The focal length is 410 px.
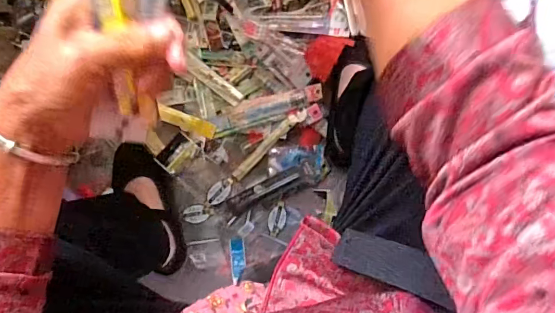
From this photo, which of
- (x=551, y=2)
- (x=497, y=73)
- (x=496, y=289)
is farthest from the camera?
(x=551, y=2)

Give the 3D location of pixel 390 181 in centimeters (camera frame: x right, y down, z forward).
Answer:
(8.5, 1.9, 30.9)

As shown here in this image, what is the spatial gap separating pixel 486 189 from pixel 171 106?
60.8cm

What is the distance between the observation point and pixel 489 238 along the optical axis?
18.8cm

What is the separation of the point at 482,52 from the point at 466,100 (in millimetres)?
25

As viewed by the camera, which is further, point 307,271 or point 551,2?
point 551,2

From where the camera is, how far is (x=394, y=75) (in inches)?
9.25

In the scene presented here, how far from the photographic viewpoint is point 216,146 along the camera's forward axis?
0.72 m

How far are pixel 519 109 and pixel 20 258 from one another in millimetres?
293

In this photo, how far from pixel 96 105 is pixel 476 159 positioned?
0.734 feet

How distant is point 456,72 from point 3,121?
249mm

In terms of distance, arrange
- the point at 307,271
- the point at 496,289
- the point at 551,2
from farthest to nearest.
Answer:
the point at 551,2 → the point at 307,271 → the point at 496,289

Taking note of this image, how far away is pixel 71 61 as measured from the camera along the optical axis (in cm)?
22.0

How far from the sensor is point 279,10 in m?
0.71

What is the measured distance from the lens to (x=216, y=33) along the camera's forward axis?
27.83 inches

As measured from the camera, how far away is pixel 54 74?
22.2cm

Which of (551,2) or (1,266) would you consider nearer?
(1,266)

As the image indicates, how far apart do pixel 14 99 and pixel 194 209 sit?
49.5 centimetres

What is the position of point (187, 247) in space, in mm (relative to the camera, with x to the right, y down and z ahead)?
(-157, 158, 711)

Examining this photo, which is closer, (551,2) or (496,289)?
(496,289)

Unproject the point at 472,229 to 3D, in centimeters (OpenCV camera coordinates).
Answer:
(9.4, 3.5, 19.8)

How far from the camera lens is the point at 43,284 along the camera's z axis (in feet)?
0.91

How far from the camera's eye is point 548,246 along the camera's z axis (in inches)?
6.49
